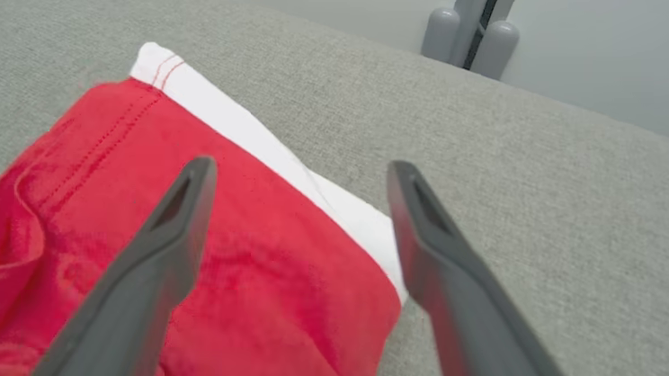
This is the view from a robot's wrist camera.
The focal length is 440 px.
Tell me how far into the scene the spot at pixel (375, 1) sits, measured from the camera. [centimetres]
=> 57.4 cm
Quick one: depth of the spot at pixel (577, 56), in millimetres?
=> 525 mm
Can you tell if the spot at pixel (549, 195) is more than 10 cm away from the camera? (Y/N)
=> Y
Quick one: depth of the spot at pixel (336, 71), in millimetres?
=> 292 mm
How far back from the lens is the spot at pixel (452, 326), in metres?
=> 0.072 m
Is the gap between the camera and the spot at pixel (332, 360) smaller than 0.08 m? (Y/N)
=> N
